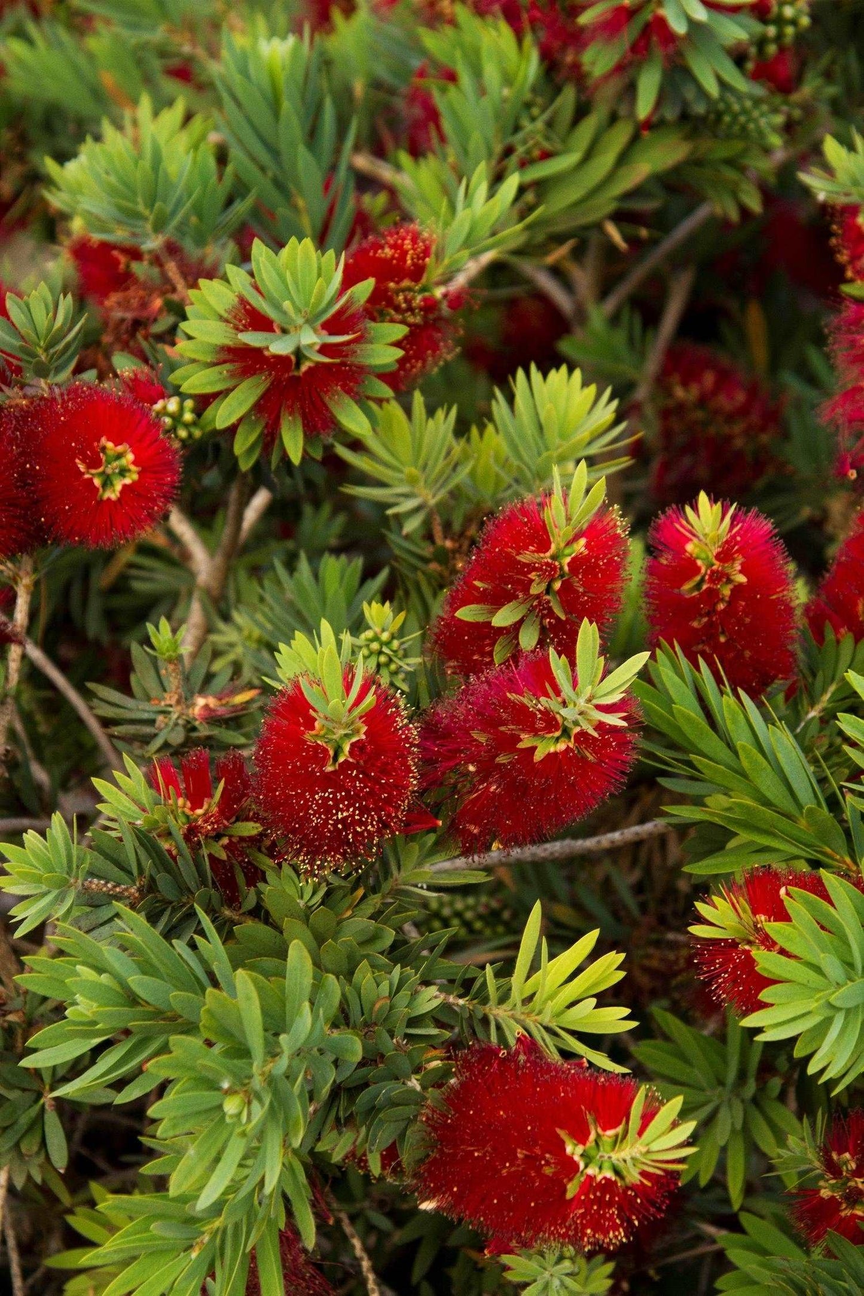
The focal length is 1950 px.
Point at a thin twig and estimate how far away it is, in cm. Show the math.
Pixel: (558, 847)
Opposite edges: (432, 871), (672, 827)
Size in the image = √((672 - 432)² + (871 - 827)²) = 244 px
True size ≈ 6.9 cm
Distance from the camera = focal length × true size / size in the image = 1950 × 6.9 / 244 = 55.1 cm
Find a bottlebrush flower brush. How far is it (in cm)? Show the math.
Pixel: (548, 1150)
Opposite edges: (426, 1131), (680, 1168)
Size in the image = √((680 - 426)² + (1168 - 1131)²) = 257 px
True size ≈ 6.1 cm
Distance from the camera = focal length × true size / size in the image = 1950 × 6.1 / 257 = 46.3 cm
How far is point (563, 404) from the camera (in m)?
0.600
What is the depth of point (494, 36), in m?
0.659
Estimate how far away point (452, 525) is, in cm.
60.8
